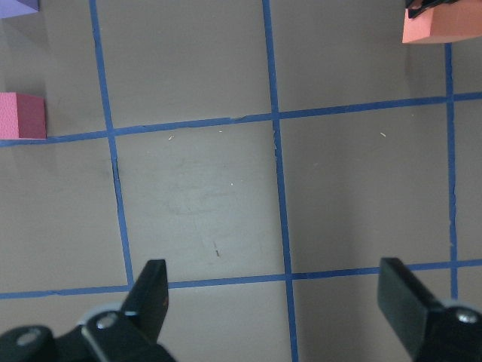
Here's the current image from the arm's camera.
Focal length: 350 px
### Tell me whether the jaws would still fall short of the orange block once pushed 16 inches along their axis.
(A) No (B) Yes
A

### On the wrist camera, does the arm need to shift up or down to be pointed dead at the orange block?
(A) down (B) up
B

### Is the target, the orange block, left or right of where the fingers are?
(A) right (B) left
A

